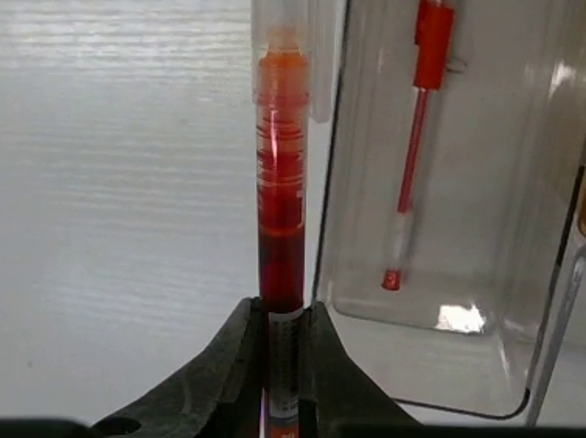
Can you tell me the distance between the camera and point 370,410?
8.1 cm

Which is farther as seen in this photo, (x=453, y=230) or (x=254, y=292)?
(x=254, y=292)

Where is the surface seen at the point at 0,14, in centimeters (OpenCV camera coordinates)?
(-12.4, -8.6, 26.2)

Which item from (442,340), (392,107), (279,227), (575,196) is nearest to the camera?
(279,227)

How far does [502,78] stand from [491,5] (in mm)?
27

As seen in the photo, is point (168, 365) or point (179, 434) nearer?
point (179, 434)

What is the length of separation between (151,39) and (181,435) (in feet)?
0.701

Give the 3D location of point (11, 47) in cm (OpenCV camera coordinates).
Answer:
(-12.1, -7.3, 26.5)

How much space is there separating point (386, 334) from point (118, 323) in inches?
5.04

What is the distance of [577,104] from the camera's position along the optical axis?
230 millimetres

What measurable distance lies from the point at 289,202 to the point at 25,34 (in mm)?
198

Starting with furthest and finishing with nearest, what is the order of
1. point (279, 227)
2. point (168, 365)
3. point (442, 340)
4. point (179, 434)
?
point (168, 365)
point (442, 340)
point (279, 227)
point (179, 434)

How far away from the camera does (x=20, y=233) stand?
290 mm

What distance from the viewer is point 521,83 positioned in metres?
0.232

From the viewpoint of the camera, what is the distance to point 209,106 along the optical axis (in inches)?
10.11

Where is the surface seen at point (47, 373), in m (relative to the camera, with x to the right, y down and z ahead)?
(-0.125, 0.079, 0.311)

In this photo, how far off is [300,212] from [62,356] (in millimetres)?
232

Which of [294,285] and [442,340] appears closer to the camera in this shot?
[294,285]

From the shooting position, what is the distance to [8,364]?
1.029 feet

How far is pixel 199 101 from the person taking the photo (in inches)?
10.11

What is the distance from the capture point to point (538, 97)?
9.14 inches

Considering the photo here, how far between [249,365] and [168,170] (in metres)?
0.181

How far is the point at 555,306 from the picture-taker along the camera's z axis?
19.2 cm
